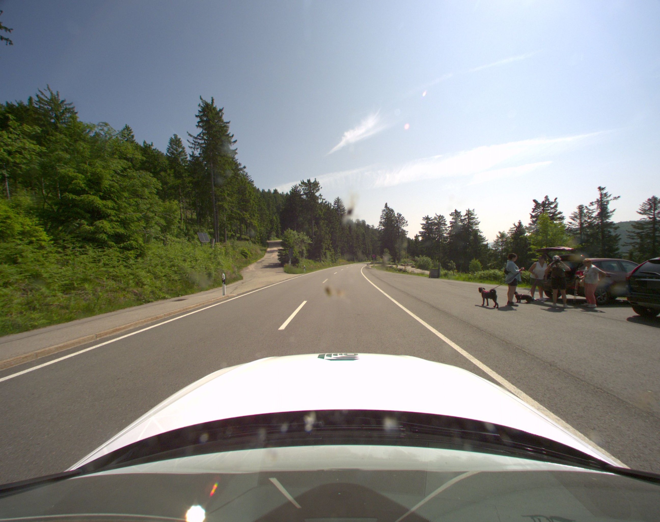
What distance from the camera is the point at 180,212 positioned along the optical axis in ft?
59.4

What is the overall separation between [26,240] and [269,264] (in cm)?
3188

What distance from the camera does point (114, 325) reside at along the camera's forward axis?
605cm

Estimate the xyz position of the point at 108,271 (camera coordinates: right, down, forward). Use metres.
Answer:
(-9.77, 0.52, 10.69)

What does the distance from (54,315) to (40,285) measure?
1.65 metres

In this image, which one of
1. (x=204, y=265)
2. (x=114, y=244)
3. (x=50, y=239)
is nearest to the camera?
(x=50, y=239)

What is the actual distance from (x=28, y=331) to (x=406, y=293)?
12.0 metres

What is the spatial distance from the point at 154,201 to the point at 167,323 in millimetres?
10560

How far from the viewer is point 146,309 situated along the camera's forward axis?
843 cm

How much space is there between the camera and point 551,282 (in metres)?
8.22

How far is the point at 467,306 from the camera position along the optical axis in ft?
26.3

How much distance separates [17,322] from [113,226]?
6496mm

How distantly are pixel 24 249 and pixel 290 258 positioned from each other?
2599 centimetres

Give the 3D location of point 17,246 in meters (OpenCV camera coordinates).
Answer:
(-10.30, -0.41, 8.04)

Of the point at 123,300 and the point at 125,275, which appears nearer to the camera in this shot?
the point at 123,300

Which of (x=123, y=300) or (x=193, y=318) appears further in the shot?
(x=123, y=300)

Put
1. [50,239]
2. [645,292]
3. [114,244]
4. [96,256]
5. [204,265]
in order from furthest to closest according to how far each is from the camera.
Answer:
[204,265] > [114,244] > [96,256] > [50,239] > [645,292]

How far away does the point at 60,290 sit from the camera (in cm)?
767

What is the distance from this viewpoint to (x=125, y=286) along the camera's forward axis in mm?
10198

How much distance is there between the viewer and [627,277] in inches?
265

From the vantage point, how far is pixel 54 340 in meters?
4.88

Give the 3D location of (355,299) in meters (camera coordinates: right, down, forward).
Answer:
(0.84, 1.54, 9.72)

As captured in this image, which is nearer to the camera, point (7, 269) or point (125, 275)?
point (7, 269)
